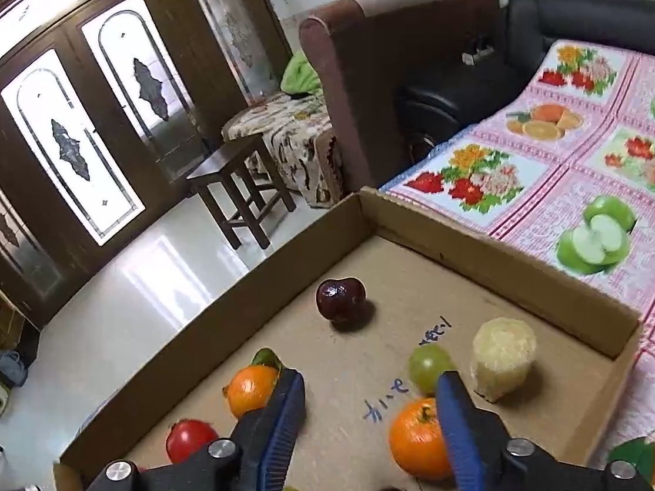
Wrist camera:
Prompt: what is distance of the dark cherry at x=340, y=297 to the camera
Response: around 20.9 centimetres

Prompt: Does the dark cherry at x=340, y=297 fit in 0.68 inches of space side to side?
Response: no

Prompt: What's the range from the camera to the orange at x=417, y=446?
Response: around 13.4 centimetres

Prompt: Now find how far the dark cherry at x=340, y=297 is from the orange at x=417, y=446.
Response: around 10.1 centimetres

